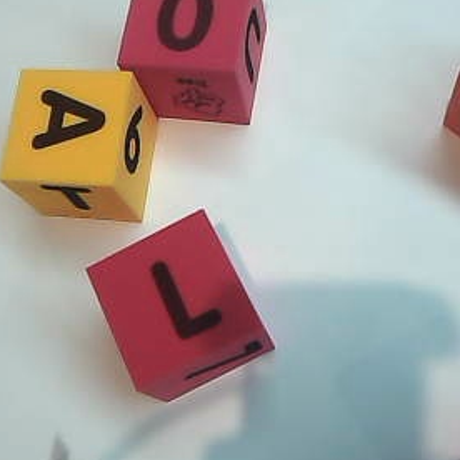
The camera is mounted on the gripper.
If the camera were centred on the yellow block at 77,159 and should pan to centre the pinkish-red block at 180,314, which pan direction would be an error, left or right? left
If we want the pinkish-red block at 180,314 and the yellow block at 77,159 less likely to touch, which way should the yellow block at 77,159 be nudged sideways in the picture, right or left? left
